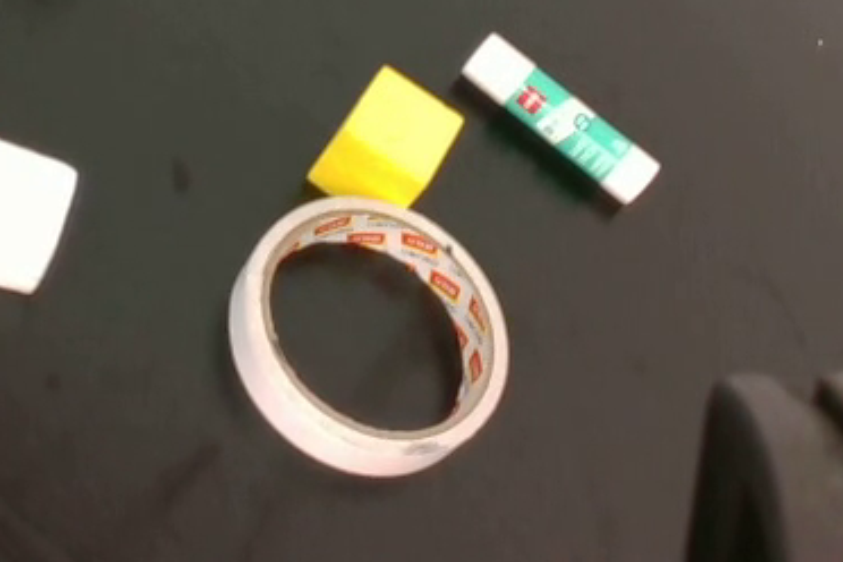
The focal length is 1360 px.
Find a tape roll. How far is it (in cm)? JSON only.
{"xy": [399, 234], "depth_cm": 48.1}
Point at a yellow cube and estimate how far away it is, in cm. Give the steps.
Pixel: (393, 139)
Opposite edges: (358, 193), (427, 92)
Size in pixels = √((427 − 358)² + (193 − 92)²) = 122 px
Actual size ≈ 4.4 cm
Distance = focal length × actual size ÷ size in pixels = 1360 × 4.4 ÷ 122 = 49.0 cm
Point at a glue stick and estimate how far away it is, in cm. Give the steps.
Pixel: (499, 69)
Opposite edges: (477, 52), (645, 187)
Size in pixels = √((645 − 477)² + (187 − 52)²) = 216 px
Actual size ≈ 8.3 cm
Distance = focal length × actual size ÷ size in pixels = 1360 × 8.3 ÷ 216 = 52.3 cm
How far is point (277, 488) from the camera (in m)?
0.427
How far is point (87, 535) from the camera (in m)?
0.399
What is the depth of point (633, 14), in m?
0.612
